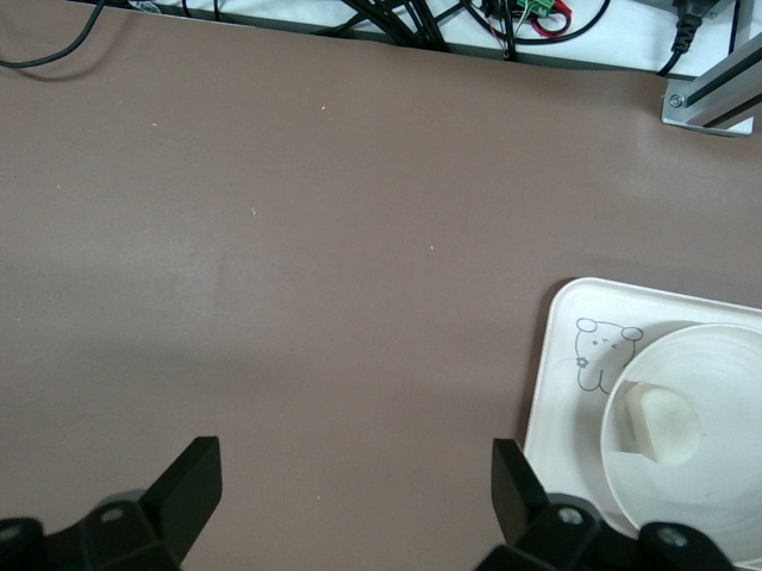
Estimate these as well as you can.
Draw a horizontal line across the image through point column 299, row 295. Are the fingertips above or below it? below
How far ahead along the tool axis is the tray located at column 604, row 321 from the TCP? 9.5 inches
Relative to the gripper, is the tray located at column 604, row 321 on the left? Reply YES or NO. NO
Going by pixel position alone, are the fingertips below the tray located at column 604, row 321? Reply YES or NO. YES
